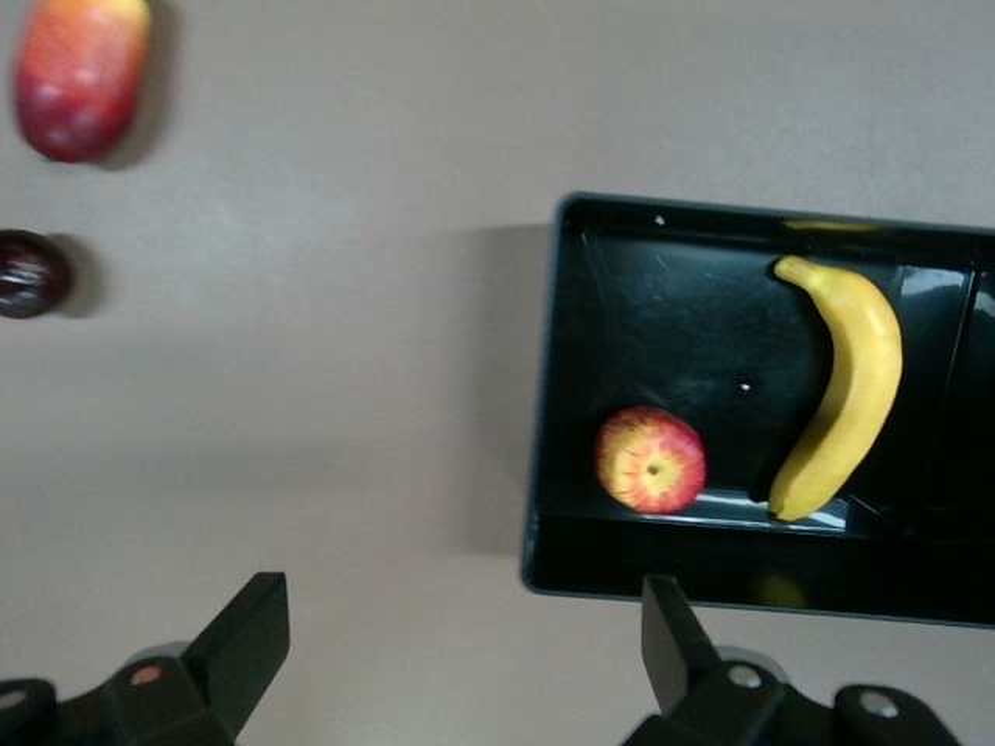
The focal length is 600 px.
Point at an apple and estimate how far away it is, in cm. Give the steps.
Location: (647, 451)
Endpoints: (596, 460), (705, 460)
Span in pixels = 705 - 596 = 109 px
True span: about 7.1 cm
Distance = focal length * true span / span in pixels = 600 * 7.1 / 109 = 39.1 cm
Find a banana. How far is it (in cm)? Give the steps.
Location: (837, 439)
Endpoints: (834, 494), (839, 269)
Span in pixels = sqrt((839 - 834)^2 + (494 - 269)^2) = 225 px
True span: about 15.7 cm
Distance = focal length * true span / span in pixels = 600 * 15.7 / 225 = 41.9 cm
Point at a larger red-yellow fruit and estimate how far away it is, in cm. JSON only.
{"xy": [84, 47], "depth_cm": 36.1}
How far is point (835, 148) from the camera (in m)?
0.413
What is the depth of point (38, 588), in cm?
49.1
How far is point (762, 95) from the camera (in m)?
0.407
